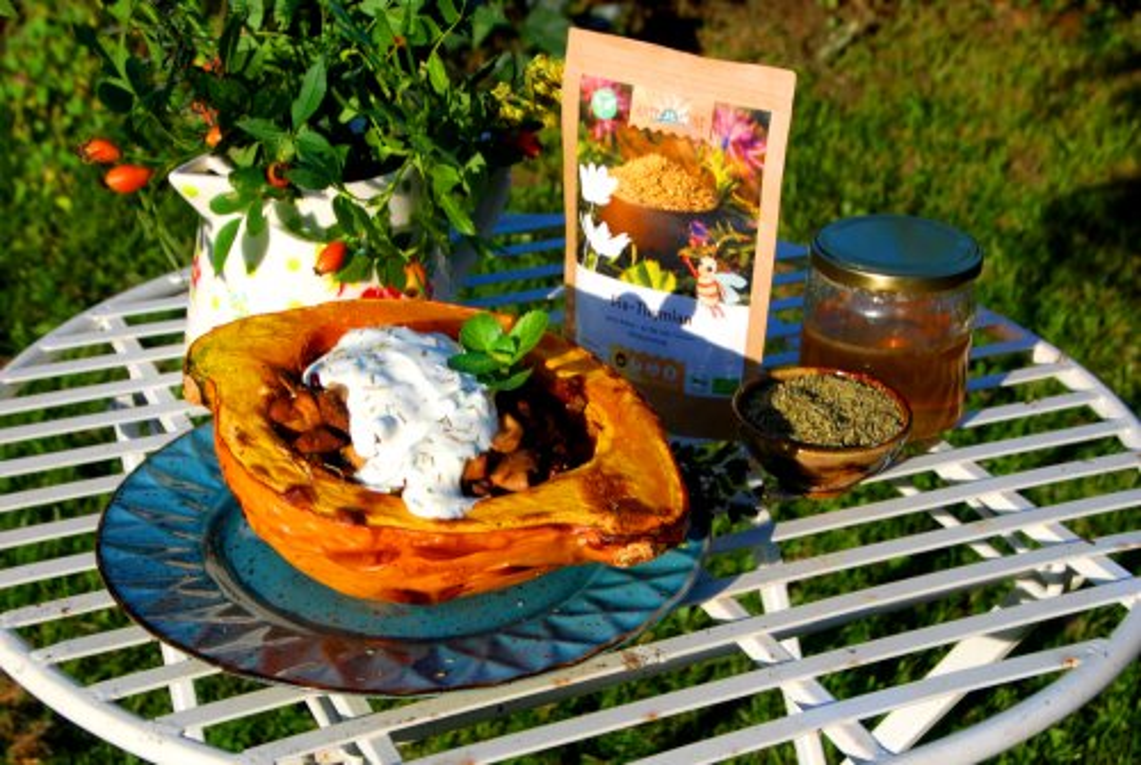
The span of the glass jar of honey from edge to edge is 3.8 inches.
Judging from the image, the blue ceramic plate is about 9.5 inches long.
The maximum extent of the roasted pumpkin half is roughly 8.6 inches.
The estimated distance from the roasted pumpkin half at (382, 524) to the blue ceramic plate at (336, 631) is 2.7 inches.
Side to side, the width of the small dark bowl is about 3.0 inches.
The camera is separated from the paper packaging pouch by 46.4 inches.
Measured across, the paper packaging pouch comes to 4.1 inches.
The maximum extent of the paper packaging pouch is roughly 7.5 inches.
